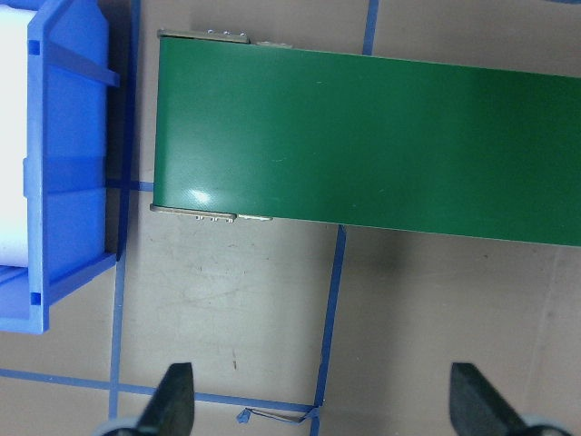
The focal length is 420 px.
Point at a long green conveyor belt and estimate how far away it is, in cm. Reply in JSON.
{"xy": [270, 132], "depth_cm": 38.0}
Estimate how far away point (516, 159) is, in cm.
38.2
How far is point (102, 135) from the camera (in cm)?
43.1
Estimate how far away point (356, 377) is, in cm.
48.7
